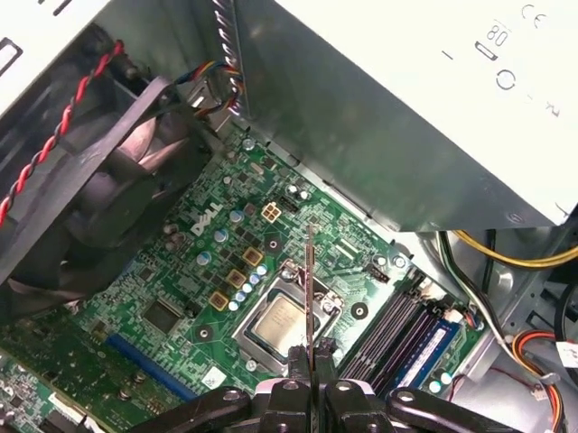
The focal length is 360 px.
distance camera to the spot at pixel (x=330, y=167) (cm) = 22.0
the spot at pixel (x=46, y=407) depth estimate (cm) = 22.9
Euclidean the spot at pixel (x=330, y=167)–the spot at pixel (x=219, y=136) (cm) = 7.3
the spot at pixel (x=219, y=136) range from camera (cm) = 22.8
more remote of the spot at pixel (x=463, y=14) and the spot at pixel (x=218, y=324) = spot at pixel (x=218, y=324)
